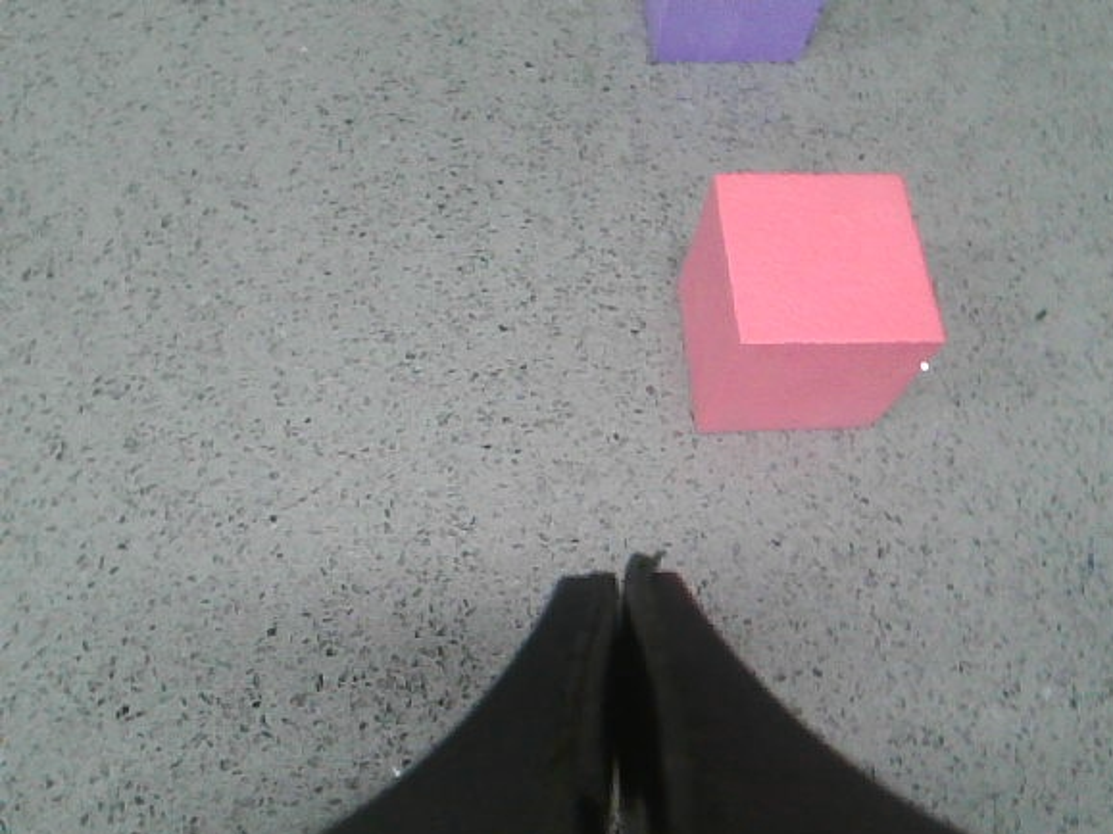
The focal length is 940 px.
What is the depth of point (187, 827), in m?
0.240
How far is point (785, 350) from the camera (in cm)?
26.0
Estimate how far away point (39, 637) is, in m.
0.256
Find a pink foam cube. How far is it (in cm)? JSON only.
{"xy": [814, 325], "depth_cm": 26.0}
